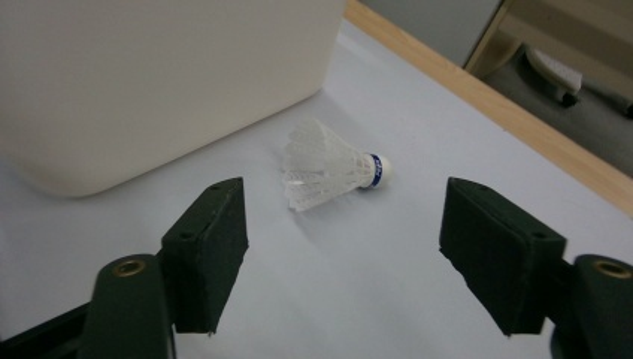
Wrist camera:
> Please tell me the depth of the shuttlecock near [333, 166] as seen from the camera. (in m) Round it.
approximately 0.23 m
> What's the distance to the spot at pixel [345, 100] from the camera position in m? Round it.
approximately 0.32 m
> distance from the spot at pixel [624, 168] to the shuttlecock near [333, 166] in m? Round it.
approximately 1.63 m
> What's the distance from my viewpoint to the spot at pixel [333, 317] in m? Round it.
approximately 0.19 m
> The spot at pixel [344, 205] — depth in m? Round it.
approximately 0.24 m
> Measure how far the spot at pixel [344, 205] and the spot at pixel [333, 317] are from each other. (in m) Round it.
approximately 0.08 m
